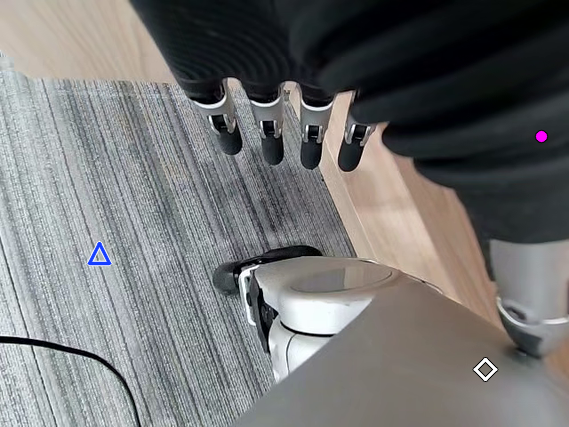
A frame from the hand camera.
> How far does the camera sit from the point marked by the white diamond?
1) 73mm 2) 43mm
1
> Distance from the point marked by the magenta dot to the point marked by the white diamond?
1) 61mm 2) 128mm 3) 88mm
1
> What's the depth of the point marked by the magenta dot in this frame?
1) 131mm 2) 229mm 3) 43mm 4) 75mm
3
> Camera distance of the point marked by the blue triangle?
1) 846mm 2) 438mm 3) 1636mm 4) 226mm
2
